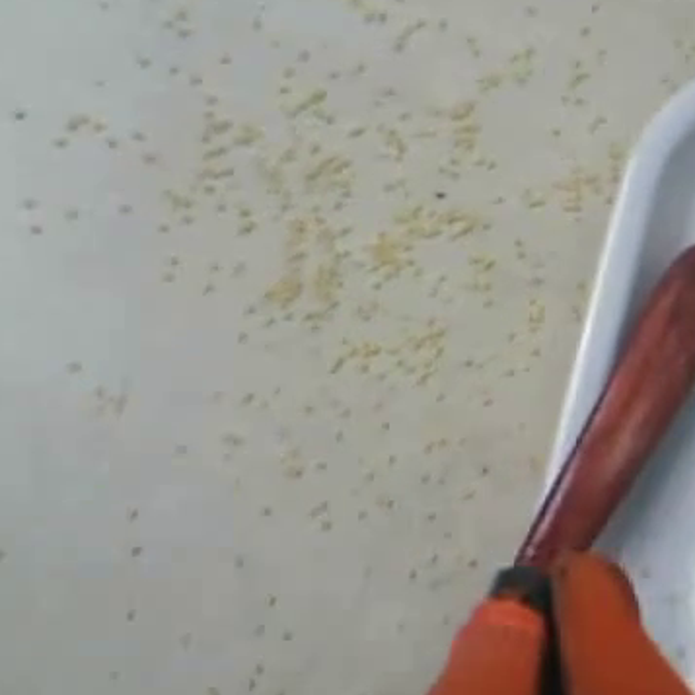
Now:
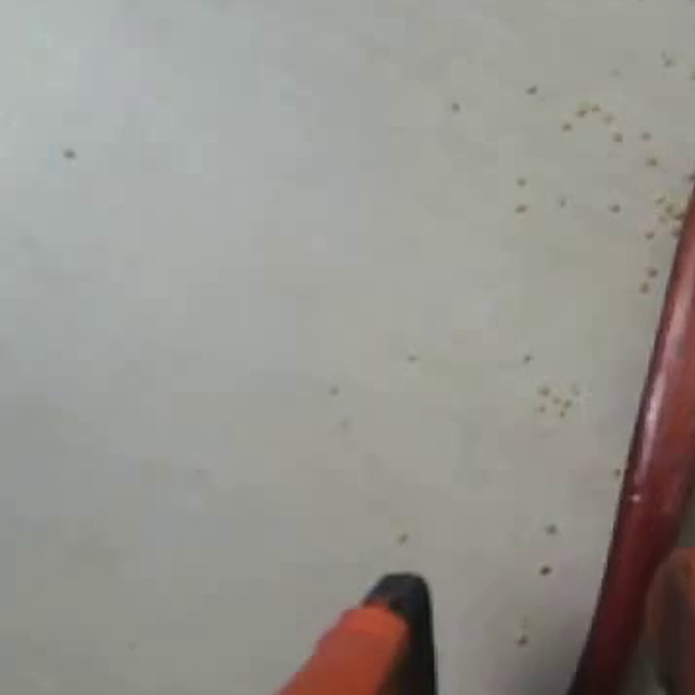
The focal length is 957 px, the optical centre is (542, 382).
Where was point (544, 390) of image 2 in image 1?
[96, 393]
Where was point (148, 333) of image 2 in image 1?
out of view
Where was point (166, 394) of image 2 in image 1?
out of view
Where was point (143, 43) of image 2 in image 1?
out of view
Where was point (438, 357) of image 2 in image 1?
out of view
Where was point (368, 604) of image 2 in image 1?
on the gripper
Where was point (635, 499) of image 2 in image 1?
moved
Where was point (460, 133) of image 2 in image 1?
out of view
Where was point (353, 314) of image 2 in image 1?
out of view
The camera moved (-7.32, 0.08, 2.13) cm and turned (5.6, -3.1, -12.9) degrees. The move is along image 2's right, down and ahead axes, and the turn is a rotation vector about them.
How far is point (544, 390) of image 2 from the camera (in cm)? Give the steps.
In image 1: (96, 393)
Lens distortion: small
Without the rotation = (96, 393) rotated by (-5.6, 3.1, 12.9) degrees = (155, 393)
Shift in x = 155 - 544 = -389 px
Pixels from centre = 155 - 542 = -387 px
Depth = (focal length × move right - pixels from centre × move ahead) / shift = (957 × (-7.32) - (-387) × 2.13) / (-389) = (-7005.24 - (-824.31)) / (-389) = -6180.93 / (-389) = 15.9 cm
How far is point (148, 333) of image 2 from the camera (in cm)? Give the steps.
In image 1: out of view, so can't triangulate
Estimated depth ≈ 15.8 cm
